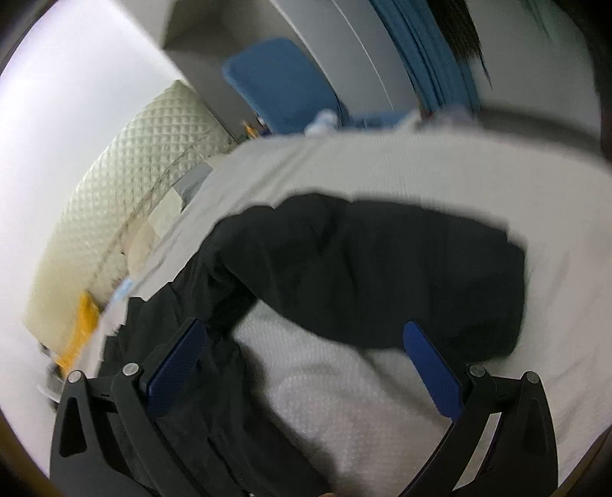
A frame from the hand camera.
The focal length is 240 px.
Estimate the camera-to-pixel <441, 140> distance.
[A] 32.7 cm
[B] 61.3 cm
A
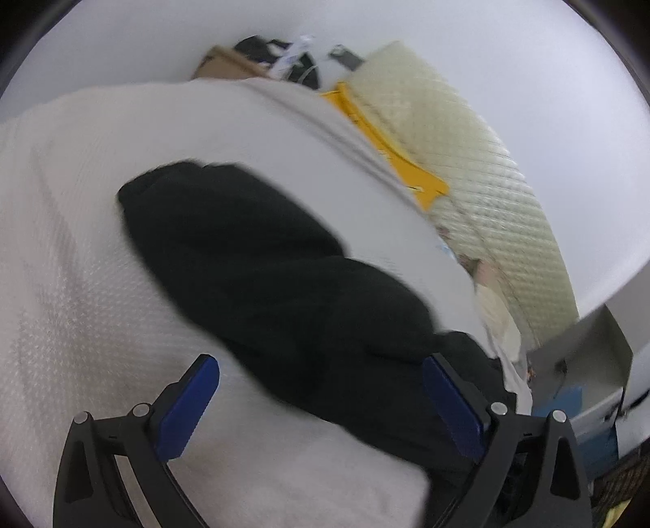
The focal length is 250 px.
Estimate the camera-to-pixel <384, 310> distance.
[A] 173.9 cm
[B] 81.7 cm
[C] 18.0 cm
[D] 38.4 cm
C
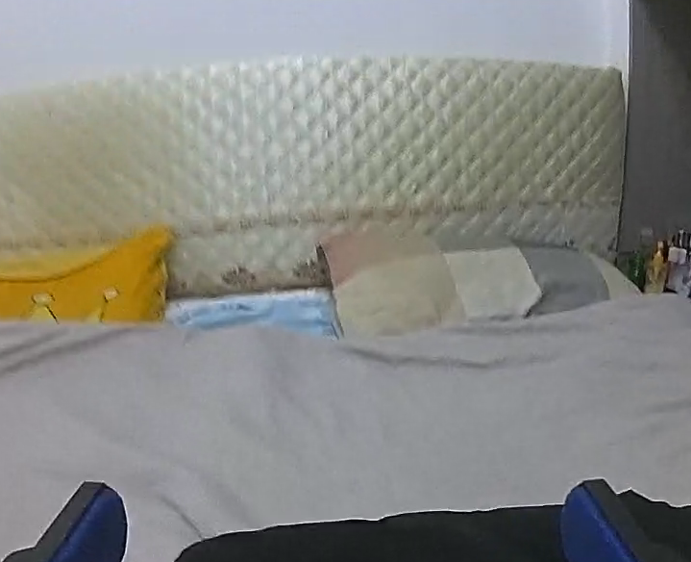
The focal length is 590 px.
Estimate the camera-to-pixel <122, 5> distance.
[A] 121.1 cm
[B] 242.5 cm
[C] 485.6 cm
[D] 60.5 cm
A
